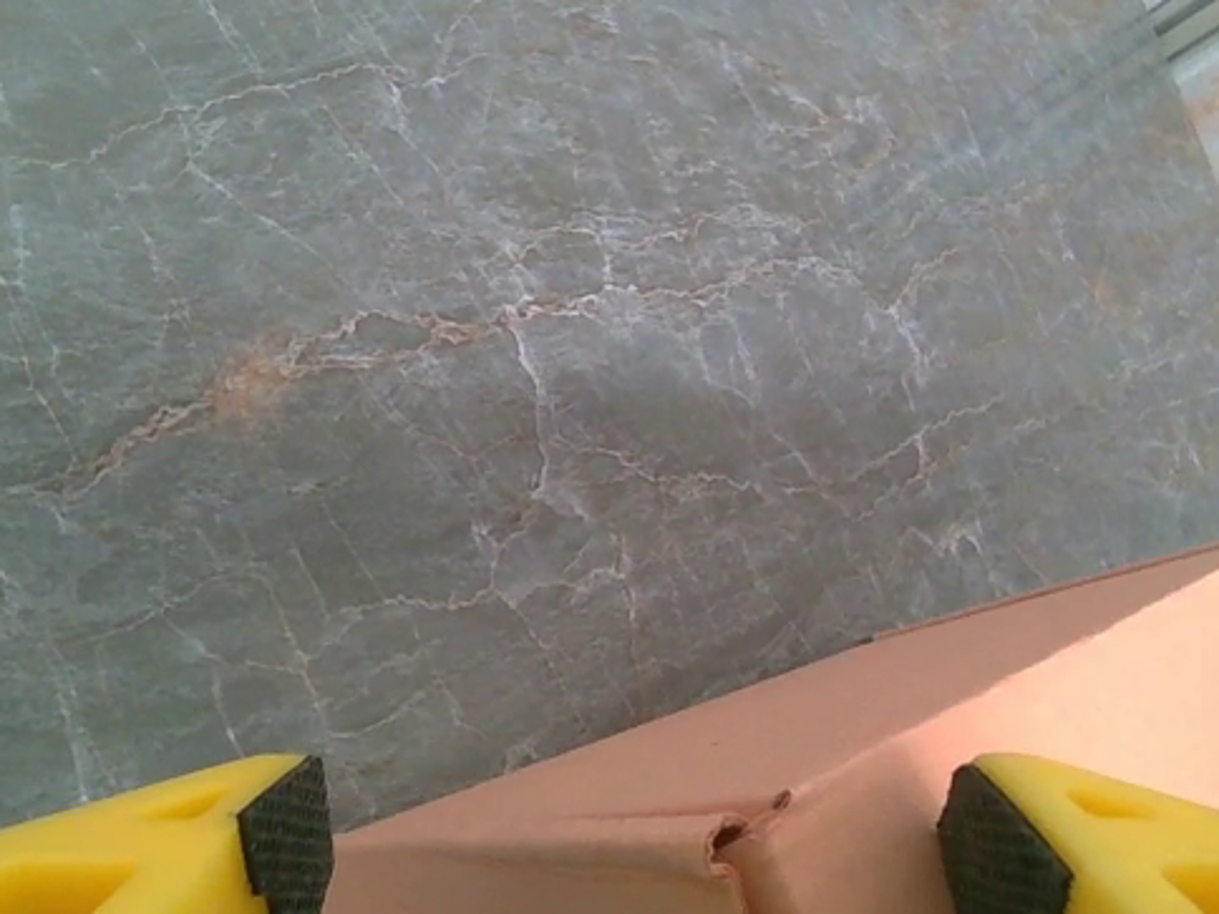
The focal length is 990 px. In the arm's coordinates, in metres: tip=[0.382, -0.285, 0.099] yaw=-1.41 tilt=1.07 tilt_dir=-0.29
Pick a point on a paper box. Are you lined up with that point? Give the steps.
Paper box: pixel (719, 874)
Where the gripper would land if lowered vertically: (637, 804)
Gap right in the image ≈ 0.000 m
Gap up in the image ≈ -0.007 m
Image right, in the arm's axes = (cos(yaw), sin(yaw)) = (cos(-1.41), sin(-1.41)) = (0.160, -0.987)
Image up, in the arm's axes = (-sin(yaw), cos(yaw)) = (0.987, 0.160)
Move = gap right * image right + gap up * image up = 0.000 * (0.160, -0.987) + (-0.007) * (0.987, 0.160) = (-0.007, -0.001) m
Target = tip + move = (0.382, -0.285) + (-0.007, -0.001) = (0.375, -0.286) m
Distance to move = sqrt((-0.007)^2 + (-0.001)^2) = 0.007 m
Lined up (within 0.02 m)? 0.007 < 0.02, so yes
